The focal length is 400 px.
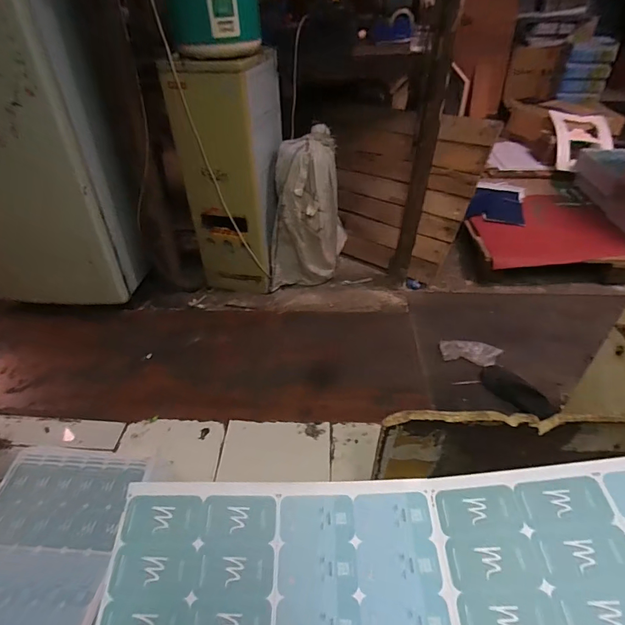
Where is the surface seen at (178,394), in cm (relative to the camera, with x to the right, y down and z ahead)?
(-42.8, 26.0, 127.7)

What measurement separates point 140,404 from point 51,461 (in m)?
0.281

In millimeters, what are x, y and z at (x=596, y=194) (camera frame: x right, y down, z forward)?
(1527, -634, 2159)

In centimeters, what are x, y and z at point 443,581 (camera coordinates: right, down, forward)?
(14.7, 30.2, 45.1)

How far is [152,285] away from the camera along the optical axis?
161.0cm

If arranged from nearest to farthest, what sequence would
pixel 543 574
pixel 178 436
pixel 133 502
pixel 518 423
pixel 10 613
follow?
pixel 543 574
pixel 133 502
pixel 518 423
pixel 10 613
pixel 178 436

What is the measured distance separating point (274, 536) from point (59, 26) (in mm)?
1393

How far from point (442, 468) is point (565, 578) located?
31.4 centimetres

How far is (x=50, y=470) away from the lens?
0.997 meters

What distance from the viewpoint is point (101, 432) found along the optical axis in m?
1.186

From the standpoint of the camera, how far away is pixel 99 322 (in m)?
1.507

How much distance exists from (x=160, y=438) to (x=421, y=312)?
1.018 m

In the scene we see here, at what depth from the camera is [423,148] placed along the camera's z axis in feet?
4.464

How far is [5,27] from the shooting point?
3.391 ft

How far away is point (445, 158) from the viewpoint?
1551 millimetres

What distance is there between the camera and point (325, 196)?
4.871ft

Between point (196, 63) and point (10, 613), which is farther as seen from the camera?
point (196, 63)

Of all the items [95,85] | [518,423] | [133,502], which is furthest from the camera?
[95,85]

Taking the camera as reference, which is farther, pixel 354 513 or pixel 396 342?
pixel 396 342

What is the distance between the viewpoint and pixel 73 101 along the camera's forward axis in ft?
3.890

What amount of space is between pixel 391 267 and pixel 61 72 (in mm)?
1274

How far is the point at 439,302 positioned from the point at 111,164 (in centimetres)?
128.5

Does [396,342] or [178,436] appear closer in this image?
[178,436]
